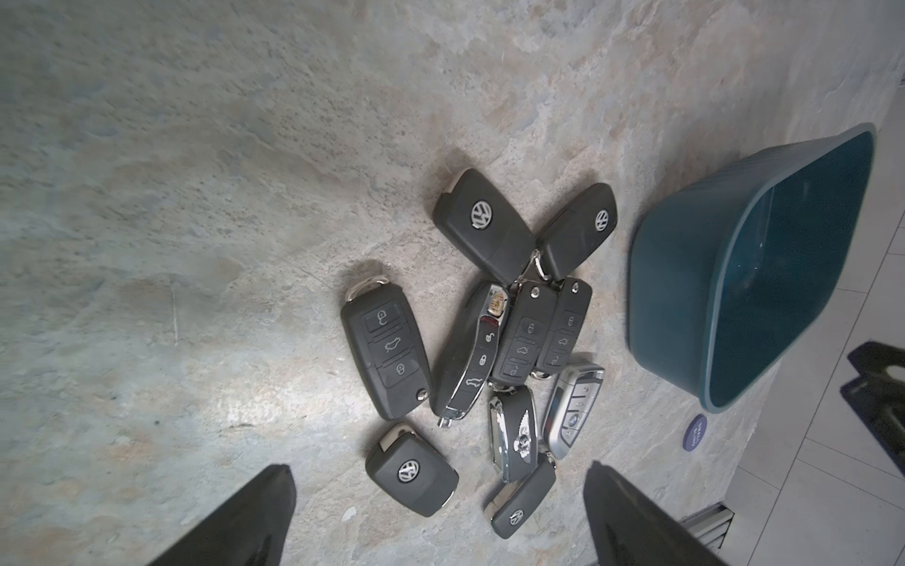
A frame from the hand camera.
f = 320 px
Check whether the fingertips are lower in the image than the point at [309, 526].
no
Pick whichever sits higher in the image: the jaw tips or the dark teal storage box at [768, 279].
the dark teal storage box at [768, 279]
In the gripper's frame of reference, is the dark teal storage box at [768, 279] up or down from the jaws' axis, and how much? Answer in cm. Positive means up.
-5.1
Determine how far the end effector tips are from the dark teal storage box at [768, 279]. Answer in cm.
43.9
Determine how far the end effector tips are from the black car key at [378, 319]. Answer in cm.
7.1
